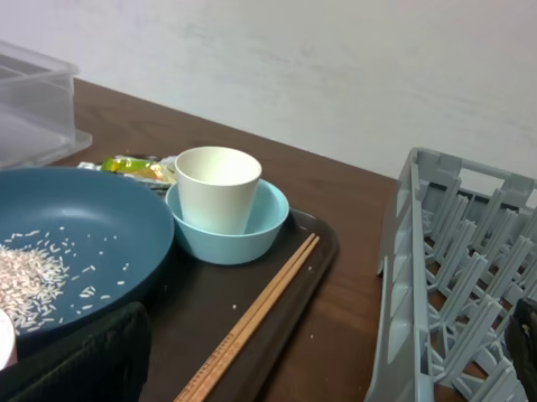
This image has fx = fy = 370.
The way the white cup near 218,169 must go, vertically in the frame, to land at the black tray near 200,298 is down.
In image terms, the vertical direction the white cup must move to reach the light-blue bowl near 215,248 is down.
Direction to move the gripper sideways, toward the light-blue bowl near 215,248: left.
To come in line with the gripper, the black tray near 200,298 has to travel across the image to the right.
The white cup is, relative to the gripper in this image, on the left.
